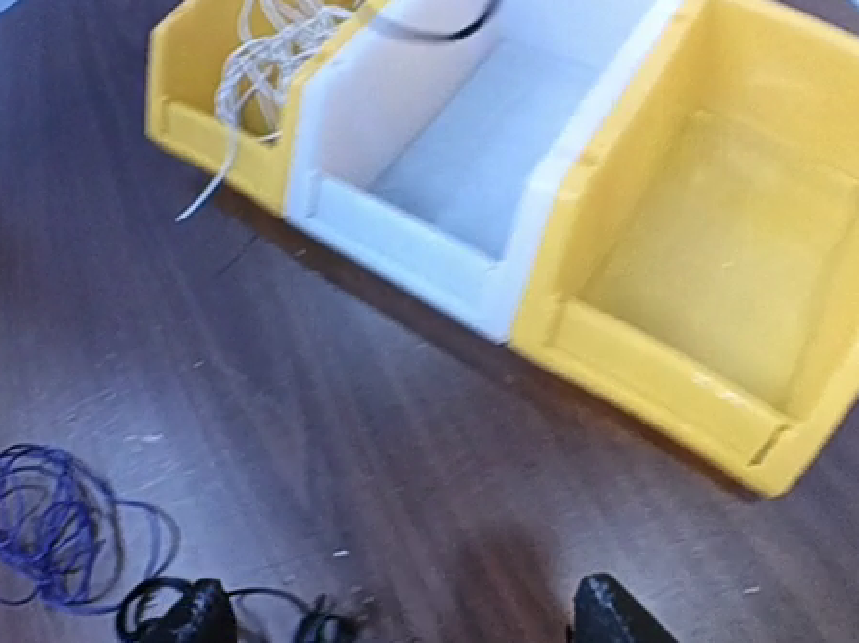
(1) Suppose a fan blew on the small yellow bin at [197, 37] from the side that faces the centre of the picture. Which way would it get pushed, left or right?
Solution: Left
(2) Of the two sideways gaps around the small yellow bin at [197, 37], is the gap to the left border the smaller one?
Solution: Yes
